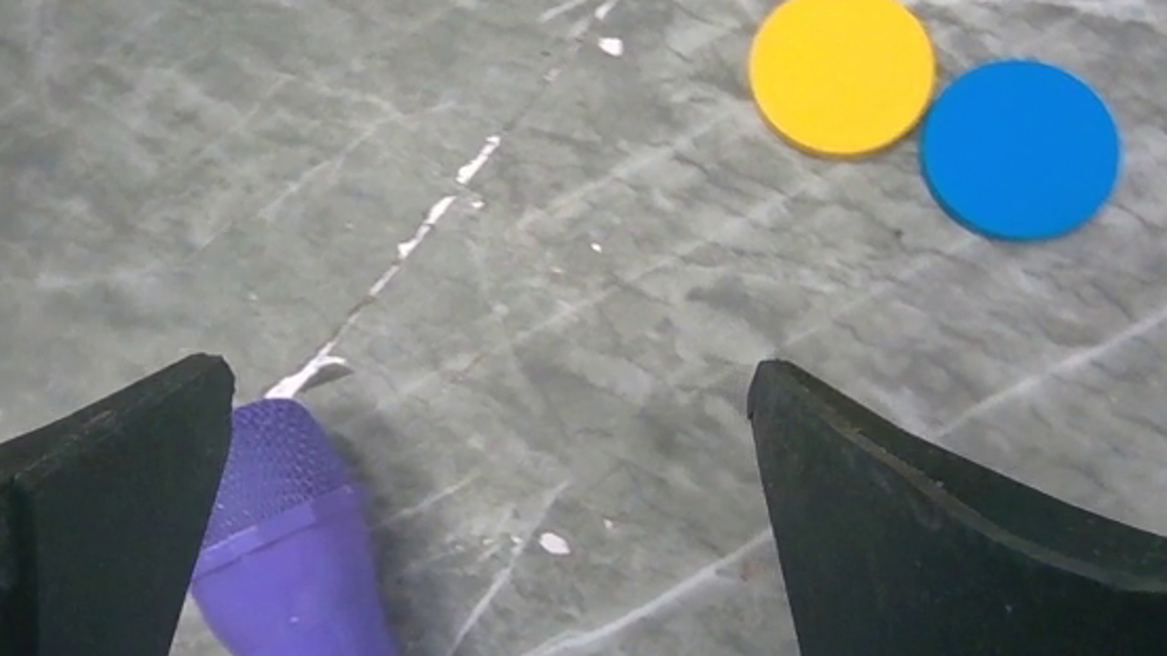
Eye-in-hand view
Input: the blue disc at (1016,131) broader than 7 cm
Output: nope
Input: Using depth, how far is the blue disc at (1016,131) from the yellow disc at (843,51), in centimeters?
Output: 5.0
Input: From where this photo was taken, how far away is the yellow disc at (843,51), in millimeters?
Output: 256
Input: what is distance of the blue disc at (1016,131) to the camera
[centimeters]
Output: 24.5
